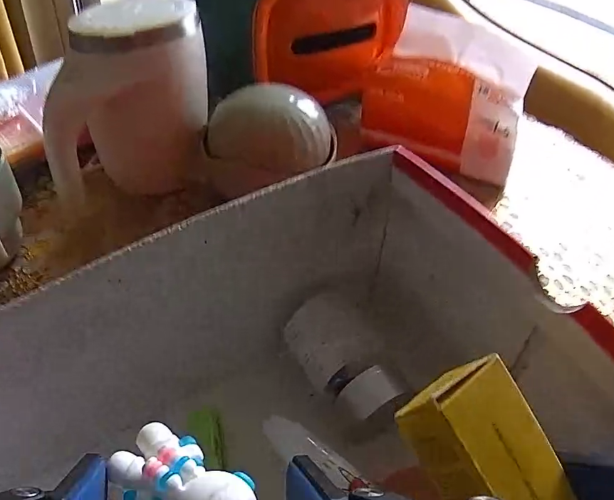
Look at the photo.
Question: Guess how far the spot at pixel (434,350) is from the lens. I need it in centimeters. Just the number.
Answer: 27.2

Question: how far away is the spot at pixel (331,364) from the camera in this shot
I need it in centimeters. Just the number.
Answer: 24.5

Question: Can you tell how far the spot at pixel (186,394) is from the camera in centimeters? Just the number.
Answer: 25.0

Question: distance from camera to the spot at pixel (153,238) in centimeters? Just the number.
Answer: 19.2

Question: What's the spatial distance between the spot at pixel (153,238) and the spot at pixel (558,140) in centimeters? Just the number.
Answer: 45.4

